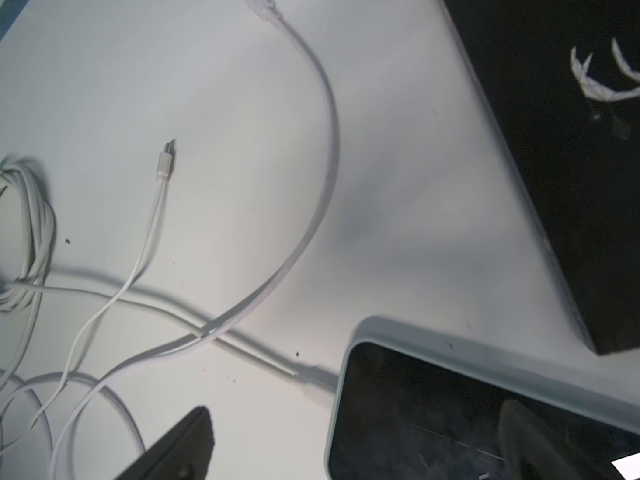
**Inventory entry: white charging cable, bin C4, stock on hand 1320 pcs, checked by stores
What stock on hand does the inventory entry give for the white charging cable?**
1320 pcs

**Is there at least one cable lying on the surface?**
Yes, there is.

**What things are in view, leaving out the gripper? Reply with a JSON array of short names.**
["white cables", "dark-screened device with a pale grey-blue edge", "black flat object with a white marking", "white surface"]

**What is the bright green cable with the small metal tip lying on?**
The cable is white, not green; it lies on a white surface.

**Is the phone at (423, 407) further away from the camera than the plug at (314, 379)?**
no

**what depth is the spot at pixel (396, 297) at
I need it in cm. Number only.**
14.7

